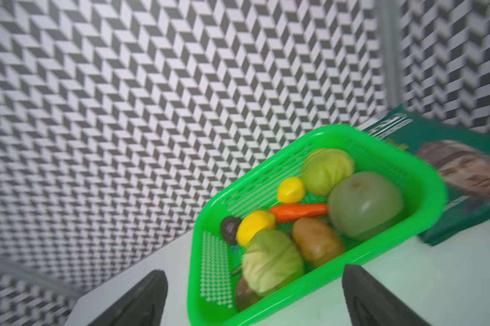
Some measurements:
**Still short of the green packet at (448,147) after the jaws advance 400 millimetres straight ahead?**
No

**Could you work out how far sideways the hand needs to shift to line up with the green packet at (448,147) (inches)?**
13.2 right

